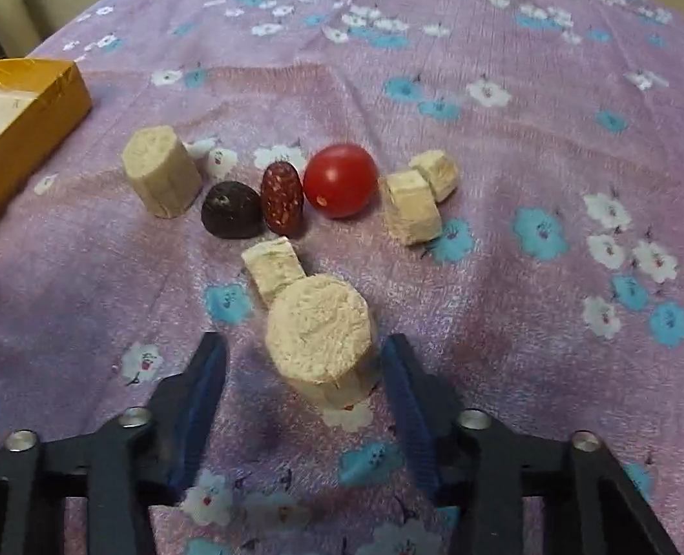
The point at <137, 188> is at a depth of six inches.
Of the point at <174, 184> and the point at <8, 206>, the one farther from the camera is the point at <8, 206>.
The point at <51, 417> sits five inches from the camera.
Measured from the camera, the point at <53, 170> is eight inches away.
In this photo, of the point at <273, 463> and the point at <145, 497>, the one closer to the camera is the point at <145, 497>.
